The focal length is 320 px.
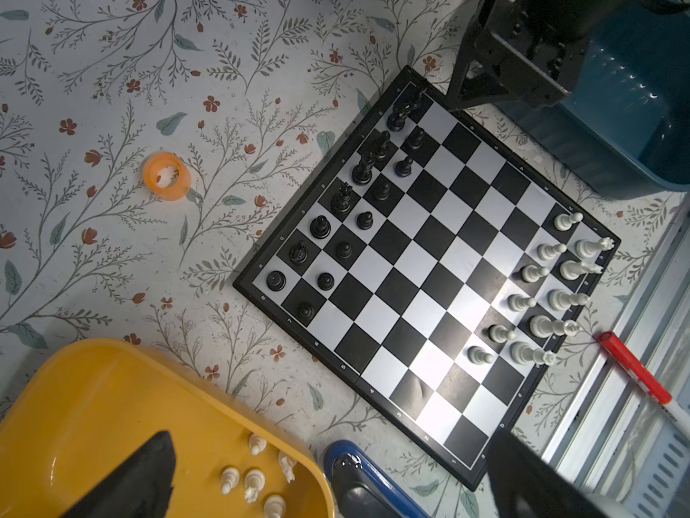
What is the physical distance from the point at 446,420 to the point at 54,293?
15.04 inches

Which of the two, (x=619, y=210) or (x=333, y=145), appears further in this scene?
(x=619, y=210)

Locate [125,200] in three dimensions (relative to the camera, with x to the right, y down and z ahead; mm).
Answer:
(-217, -54, 307)

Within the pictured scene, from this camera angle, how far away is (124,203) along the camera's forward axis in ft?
1.006

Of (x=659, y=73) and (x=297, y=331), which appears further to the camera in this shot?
(x=659, y=73)

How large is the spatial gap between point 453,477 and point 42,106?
1.740 ft

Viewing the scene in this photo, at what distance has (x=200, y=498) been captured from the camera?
0.274 m

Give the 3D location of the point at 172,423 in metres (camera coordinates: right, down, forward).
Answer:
(-0.157, 0.139, 0.280)

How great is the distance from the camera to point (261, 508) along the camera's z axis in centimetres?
27.8

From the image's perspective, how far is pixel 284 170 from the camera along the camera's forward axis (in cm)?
33.1

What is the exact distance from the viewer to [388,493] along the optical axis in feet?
0.940

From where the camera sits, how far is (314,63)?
35.2cm

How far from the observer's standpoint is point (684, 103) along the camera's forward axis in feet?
1.239

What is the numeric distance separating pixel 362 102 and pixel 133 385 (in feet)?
1.138

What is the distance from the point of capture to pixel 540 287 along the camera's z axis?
328 millimetres

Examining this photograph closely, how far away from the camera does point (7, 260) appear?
28.7 cm

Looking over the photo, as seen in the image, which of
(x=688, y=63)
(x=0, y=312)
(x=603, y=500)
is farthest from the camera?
(x=688, y=63)

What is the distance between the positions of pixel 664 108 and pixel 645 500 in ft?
1.302

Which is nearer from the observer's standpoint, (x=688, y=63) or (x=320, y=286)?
(x=320, y=286)

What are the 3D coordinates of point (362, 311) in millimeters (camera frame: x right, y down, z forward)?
(16, 46, 303)

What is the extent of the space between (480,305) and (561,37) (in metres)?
0.204

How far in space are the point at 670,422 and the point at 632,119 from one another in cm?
30.8

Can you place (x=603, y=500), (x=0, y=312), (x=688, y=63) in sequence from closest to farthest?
(x=0, y=312), (x=603, y=500), (x=688, y=63)
